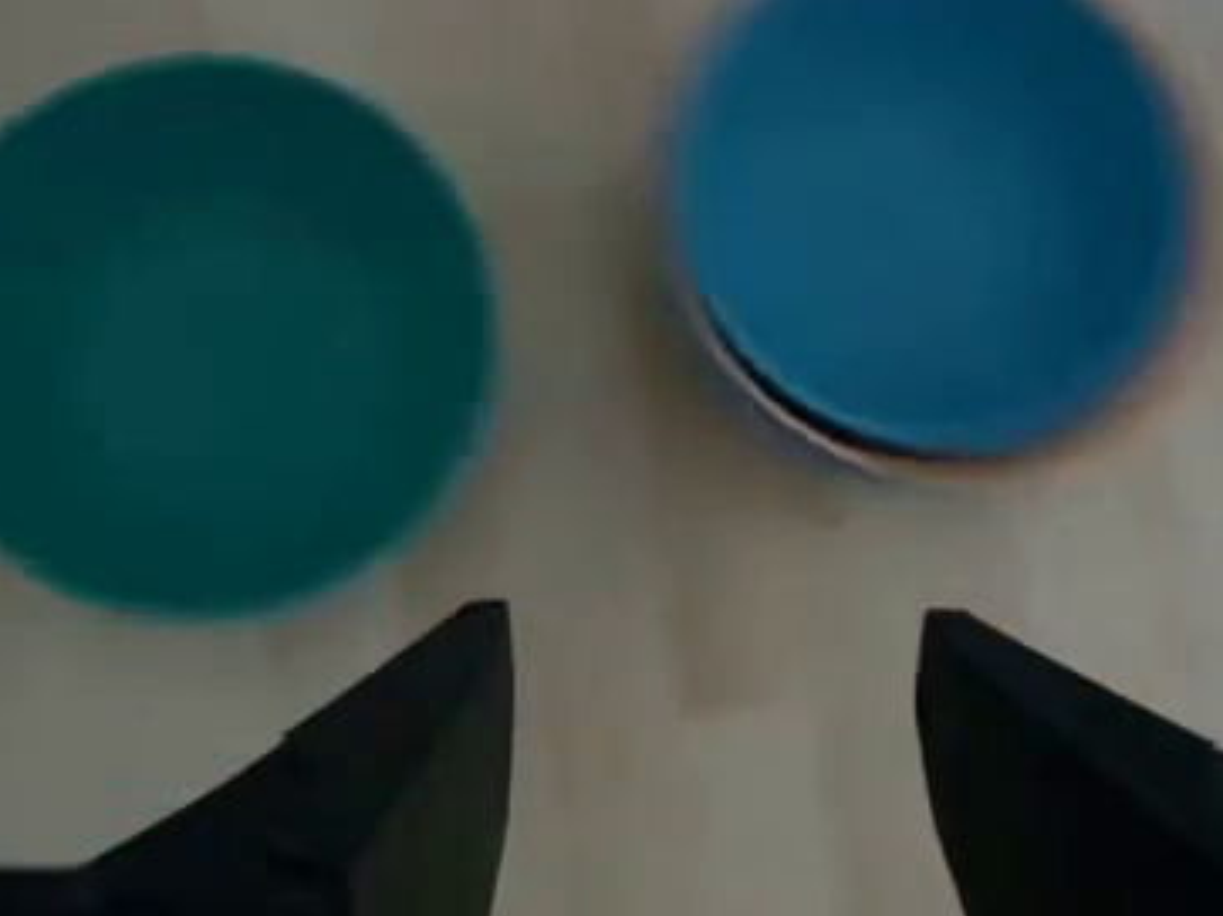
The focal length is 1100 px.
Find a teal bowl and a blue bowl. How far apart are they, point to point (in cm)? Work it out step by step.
Teal bowl: pixel (197, 322), depth ≈ 32.7 cm
Blue bowl: pixel (934, 160), depth ≈ 33.0 cm
Difference across the image ≈ 22.6 cm
Depth difference = 33.0 - 32.7 = 0.3 cm
Straight-line distance = sqrt(difference across the image^2 + depth difference^2) = sqrt(22.6^2 + 0.3^2) = 22.6 cm
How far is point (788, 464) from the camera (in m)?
0.372
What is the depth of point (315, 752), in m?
0.075
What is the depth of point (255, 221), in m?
0.325
